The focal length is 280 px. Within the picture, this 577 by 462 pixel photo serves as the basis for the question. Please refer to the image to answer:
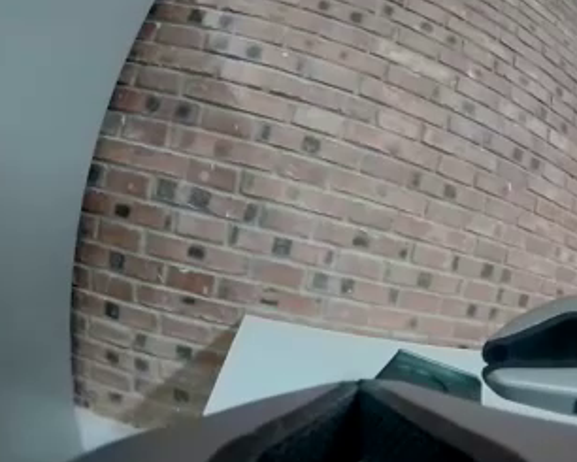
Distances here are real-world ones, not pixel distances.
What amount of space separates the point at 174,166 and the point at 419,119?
57.9 cm

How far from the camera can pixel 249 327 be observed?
57.8 centimetres

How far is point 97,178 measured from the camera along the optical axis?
617 millimetres

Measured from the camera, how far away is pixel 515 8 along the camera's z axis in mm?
604

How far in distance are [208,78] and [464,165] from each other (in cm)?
65.5

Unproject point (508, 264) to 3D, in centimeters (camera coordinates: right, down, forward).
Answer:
(62.2, 9.4, 65.5)

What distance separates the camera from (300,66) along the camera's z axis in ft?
2.005

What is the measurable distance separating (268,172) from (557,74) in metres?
1.001

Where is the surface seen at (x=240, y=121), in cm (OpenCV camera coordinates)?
(-11.0, -23.8, 61.7)

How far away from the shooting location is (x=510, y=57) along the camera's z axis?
616 mm

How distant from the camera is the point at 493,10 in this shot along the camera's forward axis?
60.5cm

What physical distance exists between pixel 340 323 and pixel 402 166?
0.407 metres

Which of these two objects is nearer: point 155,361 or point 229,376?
point 229,376

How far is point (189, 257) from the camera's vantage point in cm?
63.4

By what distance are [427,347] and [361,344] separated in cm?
20.3

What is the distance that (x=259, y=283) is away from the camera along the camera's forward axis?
2.102ft

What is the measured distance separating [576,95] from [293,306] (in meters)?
1.174

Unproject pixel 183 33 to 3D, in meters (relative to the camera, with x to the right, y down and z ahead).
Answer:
(-0.260, -0.456, 0.600)

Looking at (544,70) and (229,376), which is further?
(544,70)

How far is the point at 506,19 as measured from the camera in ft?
1.990
